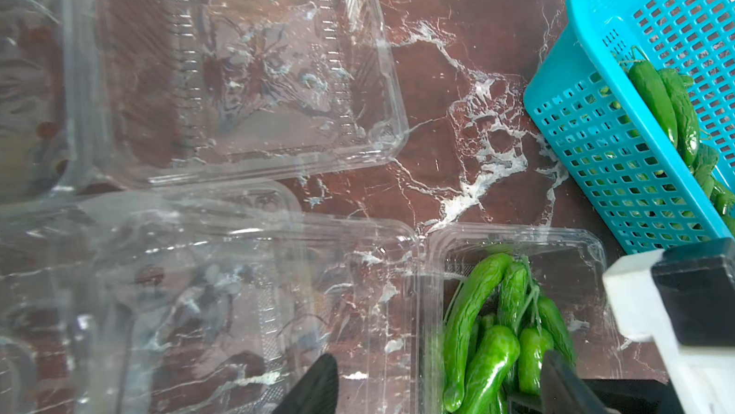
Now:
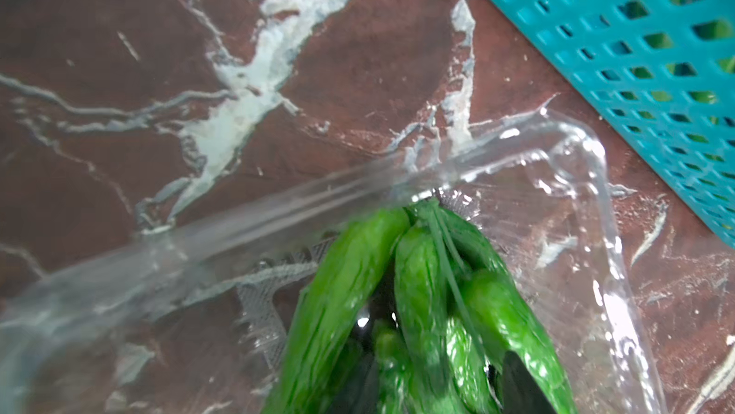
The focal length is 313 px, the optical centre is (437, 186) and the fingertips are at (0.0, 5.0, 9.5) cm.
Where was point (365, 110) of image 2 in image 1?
[506, 218]
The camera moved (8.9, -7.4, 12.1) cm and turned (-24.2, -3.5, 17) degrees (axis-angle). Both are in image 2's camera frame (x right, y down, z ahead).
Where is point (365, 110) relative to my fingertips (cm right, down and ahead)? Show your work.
Match in image 1: (506, 218)
Lens distortion: small
Without the rotation = (506, 218) rotated by (24.2, 3.5, -17) degrees = (518, 56)
Shift in x = 518 - 365 = 153 px
Pixels from centre = 518 - 437 = 81 px
Depth = (focal length * move right - pixels from centre * move ahead) / shift = (313 * 8.9 - 81 * 12.1) / 153 = (2785.7 - 980.1) / 153 = 1805.6 / 153 = 11.8 cm
Right of the camera: about -2.7 cm
Down from the camera: about -2.7 cm
Offset = (right, down, depth) - fingertips = (-2.7, -2.7, 11.8) - (0.0, 5.0, 9.5) = (-2.7, -7.7, 2.3) cm
Between the fingers? no
